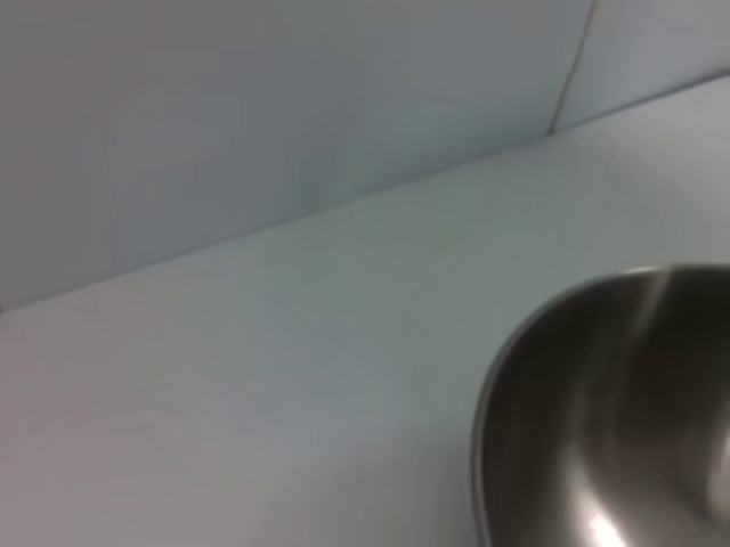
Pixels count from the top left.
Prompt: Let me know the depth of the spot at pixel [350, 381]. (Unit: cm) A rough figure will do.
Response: 33 centimeters

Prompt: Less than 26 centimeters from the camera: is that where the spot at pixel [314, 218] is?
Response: No

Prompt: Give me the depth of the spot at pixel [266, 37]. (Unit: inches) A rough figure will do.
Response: 13 inches

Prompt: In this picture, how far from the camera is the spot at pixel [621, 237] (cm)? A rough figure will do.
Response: 44 centimeters

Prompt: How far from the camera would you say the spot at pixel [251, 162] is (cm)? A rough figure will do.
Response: 37 centimeters

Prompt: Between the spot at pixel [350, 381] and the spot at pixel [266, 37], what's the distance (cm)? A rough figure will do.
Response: 17 centimeters

